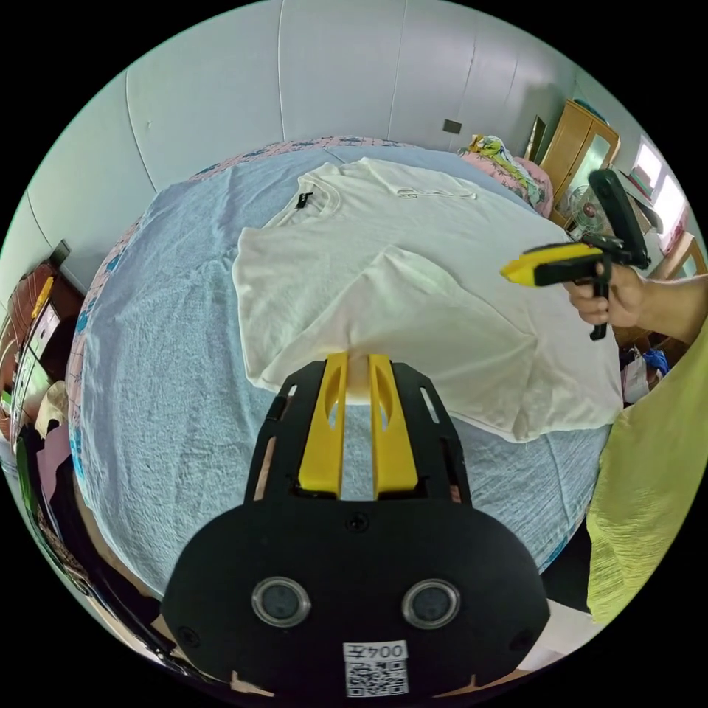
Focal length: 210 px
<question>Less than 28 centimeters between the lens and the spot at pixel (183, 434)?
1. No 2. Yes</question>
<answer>2.</answer>
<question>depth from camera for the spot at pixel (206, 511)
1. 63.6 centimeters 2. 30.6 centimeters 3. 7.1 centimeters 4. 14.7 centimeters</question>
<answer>4.</answer>
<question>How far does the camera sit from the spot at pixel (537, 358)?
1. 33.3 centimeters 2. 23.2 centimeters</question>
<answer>2.</answer>
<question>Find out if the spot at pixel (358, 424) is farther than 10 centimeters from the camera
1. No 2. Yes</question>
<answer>2.</answer>
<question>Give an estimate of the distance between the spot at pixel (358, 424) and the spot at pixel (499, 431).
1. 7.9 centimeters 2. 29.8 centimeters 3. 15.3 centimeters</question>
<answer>3.</answer>
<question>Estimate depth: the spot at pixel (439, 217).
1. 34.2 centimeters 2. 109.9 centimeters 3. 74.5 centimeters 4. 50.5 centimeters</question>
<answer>1.</answer>
